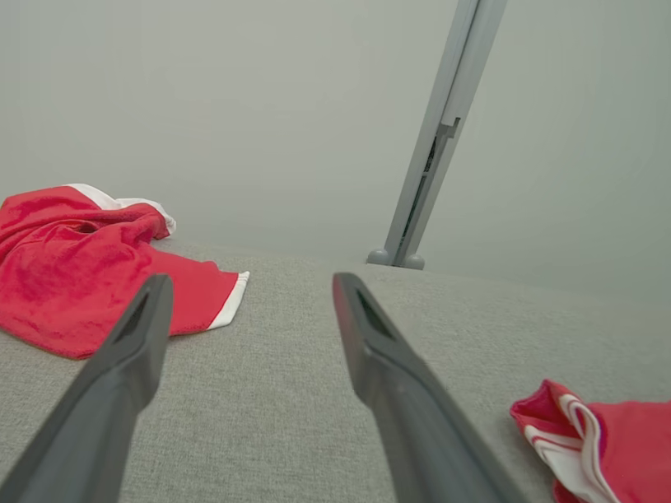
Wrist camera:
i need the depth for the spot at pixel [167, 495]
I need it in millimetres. Estimated at 182 mm.
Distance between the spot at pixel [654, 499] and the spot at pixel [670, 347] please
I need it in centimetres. They're about 26.8 cm apart.
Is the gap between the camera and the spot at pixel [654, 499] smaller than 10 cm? No.
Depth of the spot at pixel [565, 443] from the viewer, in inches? 9.7 in from the camera.
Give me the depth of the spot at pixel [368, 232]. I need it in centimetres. It's roughly 84.1 cm from the lens.
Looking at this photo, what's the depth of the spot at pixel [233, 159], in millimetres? It's 736 mm away.
